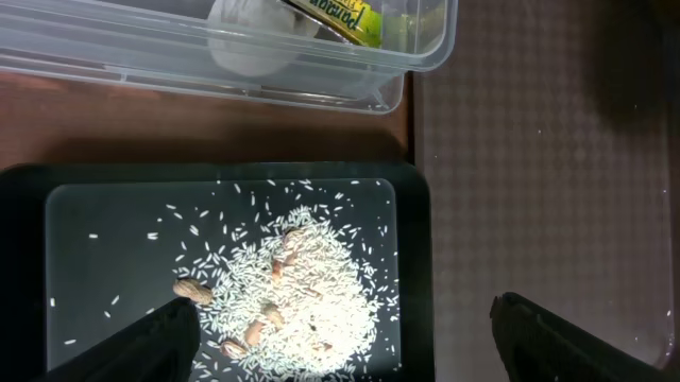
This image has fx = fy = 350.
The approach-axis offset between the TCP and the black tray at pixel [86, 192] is one hundred thirty-six millimetres.
